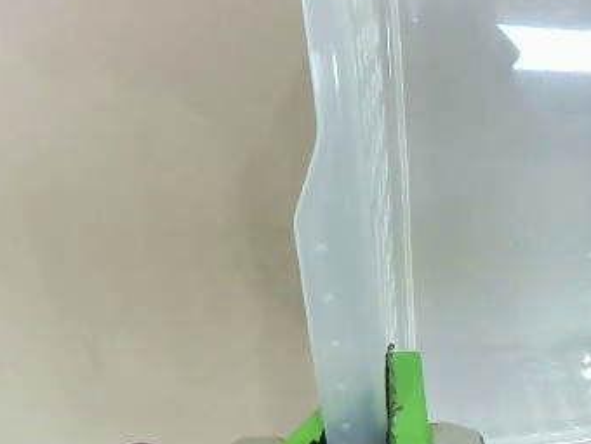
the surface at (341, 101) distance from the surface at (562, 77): 3.6 inches
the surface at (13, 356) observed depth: 9.8 inches
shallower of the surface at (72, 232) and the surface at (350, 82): the surface at (350, 82)
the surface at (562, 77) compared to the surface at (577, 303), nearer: the surface at (562, 77)
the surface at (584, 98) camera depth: 6.5 inches
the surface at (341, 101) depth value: 4.2 inches
